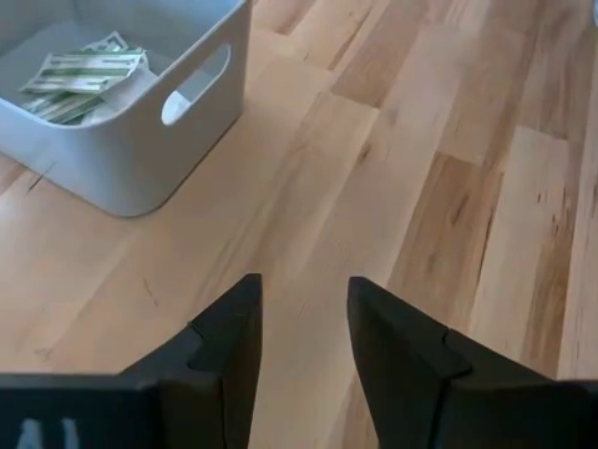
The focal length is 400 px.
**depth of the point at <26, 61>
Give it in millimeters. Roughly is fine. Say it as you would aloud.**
Two hundred eighty-one millimetres

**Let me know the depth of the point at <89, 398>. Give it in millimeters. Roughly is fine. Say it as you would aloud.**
Thirty-three millimetres

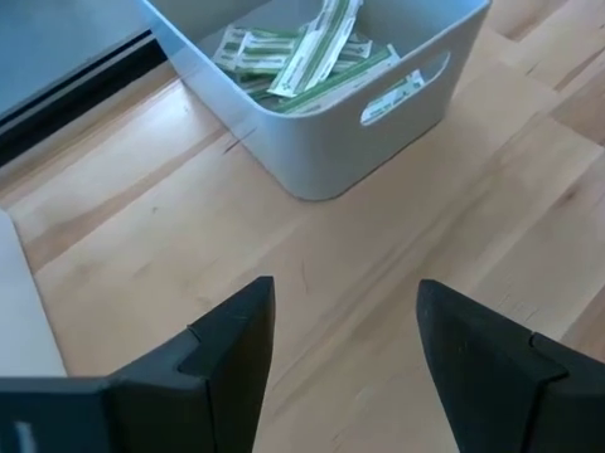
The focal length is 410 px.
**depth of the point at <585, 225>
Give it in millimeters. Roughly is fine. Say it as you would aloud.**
Two hundred fourteen millimetres

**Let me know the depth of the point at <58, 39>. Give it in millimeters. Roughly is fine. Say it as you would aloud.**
One thousand nine hundred forty-three millimetres

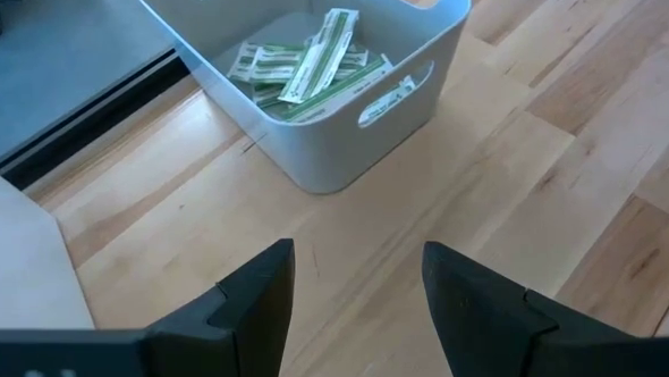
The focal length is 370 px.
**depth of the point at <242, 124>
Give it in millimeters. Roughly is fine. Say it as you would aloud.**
Two hundred sixty-five millimetres

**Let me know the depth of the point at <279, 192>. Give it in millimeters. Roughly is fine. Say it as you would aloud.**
Two hundred fifty-four millimetres

